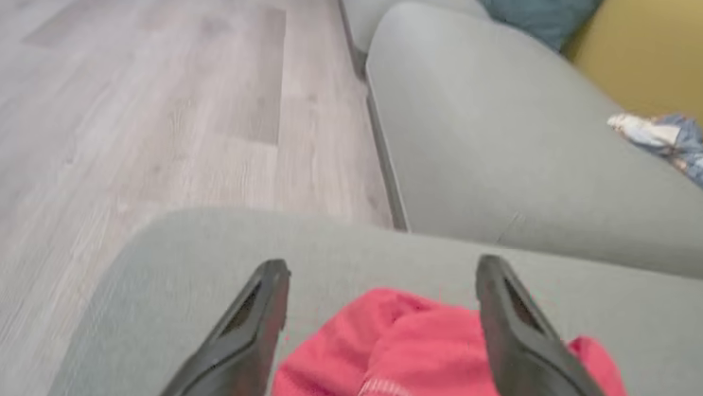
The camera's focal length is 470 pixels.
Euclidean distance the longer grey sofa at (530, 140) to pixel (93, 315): 69.2 cm.
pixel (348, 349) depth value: 27.3 cm.
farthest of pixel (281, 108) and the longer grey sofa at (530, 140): Pixel (281, 108).
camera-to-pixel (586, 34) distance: 136.8 cm.
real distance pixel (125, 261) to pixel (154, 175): 67.8 cm.
